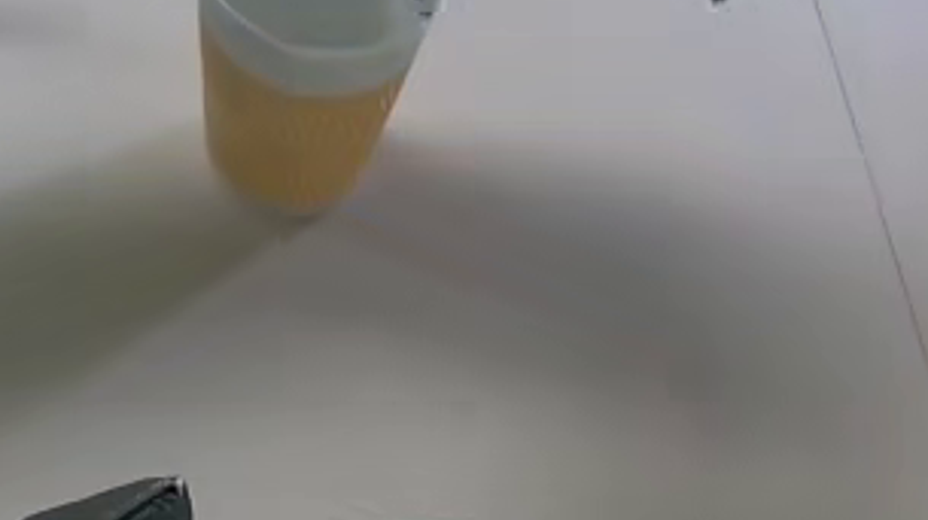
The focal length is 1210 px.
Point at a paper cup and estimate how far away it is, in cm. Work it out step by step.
Location: (308, 16)
Edges: (202, 45), (418, 45)
Size in pixels = 418 - 202 = 216 px
Real size ≈ 6.0 cm
Depth = focal length * real size / size in pixels = 1210 * 6.0 / 216 = 33.6 cm
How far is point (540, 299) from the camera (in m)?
0.401
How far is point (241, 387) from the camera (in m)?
0.356
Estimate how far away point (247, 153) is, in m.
0.367
